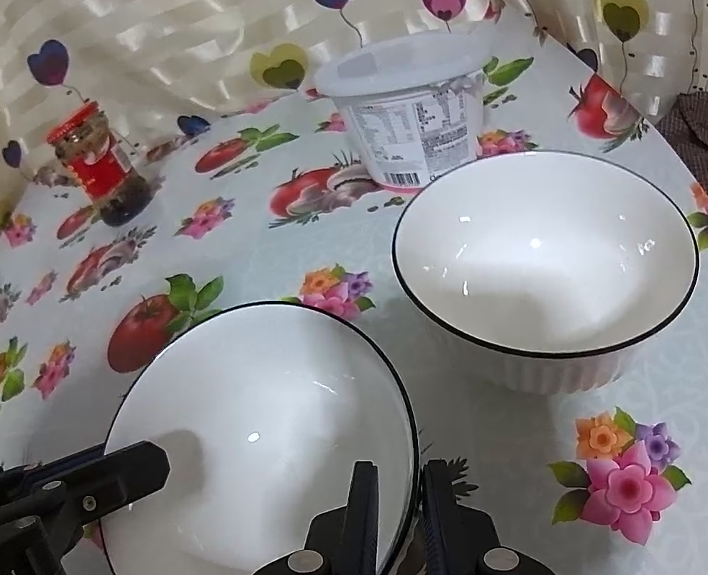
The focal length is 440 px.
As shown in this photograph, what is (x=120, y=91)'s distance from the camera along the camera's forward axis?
18.90 inches

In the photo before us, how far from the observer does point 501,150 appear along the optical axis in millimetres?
315

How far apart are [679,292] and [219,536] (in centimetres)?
19.6

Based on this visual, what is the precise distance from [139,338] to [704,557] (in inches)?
13.64

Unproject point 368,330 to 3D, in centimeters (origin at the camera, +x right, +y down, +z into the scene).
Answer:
(0.7, 2.3, 23.0)

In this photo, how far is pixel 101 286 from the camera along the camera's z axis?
364 millimetres

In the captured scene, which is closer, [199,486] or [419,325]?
[199,486]

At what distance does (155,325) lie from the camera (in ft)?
0.962

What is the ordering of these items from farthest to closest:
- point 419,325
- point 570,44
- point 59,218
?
point 59,218 > point 570,44 > point 419,325

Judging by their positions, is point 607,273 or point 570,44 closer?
point 607,273

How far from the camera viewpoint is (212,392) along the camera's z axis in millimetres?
172

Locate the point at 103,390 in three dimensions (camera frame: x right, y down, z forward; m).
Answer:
(-0.176, 0.064, 0.267)

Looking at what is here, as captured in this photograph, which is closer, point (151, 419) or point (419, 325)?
point (151, 419)

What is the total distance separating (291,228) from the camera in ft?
1.045

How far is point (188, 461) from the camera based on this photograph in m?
0.163

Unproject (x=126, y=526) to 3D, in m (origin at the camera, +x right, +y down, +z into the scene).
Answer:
(-0.087, 0.083, 0.130)

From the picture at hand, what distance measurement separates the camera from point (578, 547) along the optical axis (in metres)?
0.127

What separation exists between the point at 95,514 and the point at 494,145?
13.32 inches

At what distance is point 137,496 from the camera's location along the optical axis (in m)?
0.132

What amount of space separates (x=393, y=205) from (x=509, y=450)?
7.38 inches

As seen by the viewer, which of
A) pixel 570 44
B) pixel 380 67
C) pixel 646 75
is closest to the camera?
pixel 380 67

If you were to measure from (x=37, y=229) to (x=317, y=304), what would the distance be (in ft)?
1.752

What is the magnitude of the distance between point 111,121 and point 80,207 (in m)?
0.133
